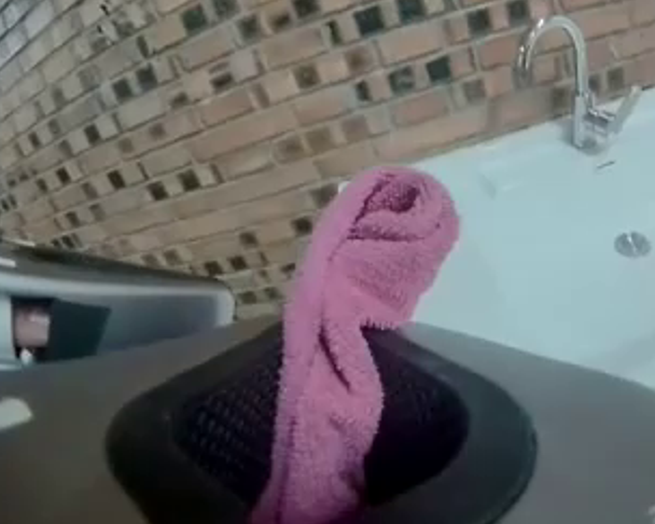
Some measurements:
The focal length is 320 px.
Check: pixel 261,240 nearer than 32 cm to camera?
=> No.
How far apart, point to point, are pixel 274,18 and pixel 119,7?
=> About 32.3 cm.
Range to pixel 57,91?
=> About 54.5 cm.
